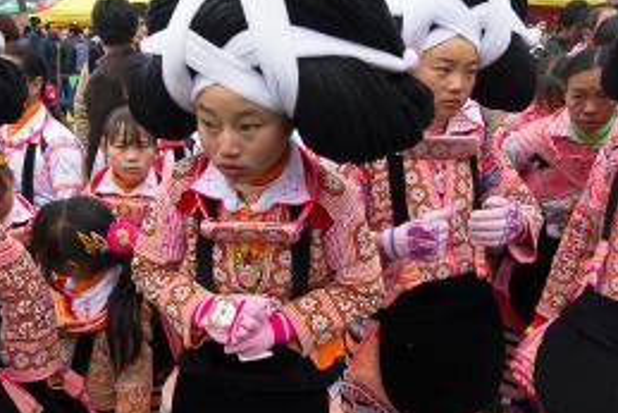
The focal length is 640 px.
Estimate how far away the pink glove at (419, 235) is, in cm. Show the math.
Edge pixels: (379, 246), (451, 215)
True size ≈ 22.7 cm
Size in pixels = √((451 - 379)² + (246 - 215)²) = 78 px
Distance from the camera = focal length × true size / size in pixels = 640 × 22.7 / 78 = 186.3 cm
